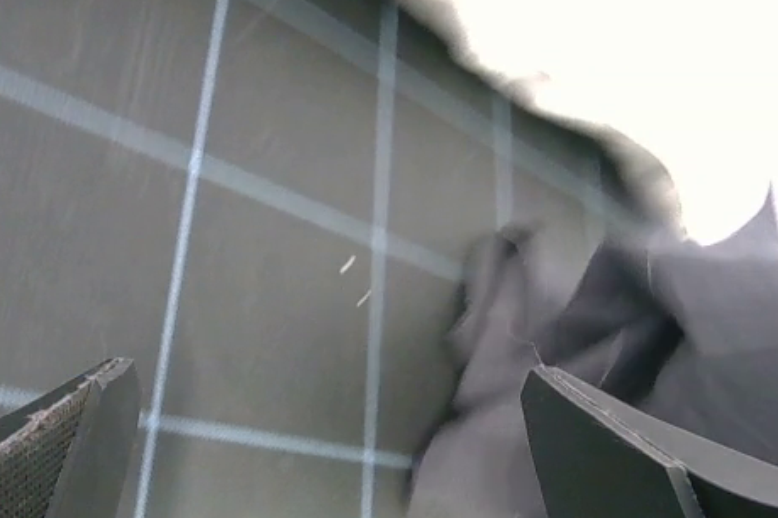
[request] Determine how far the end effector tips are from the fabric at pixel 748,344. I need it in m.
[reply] 0.132 m
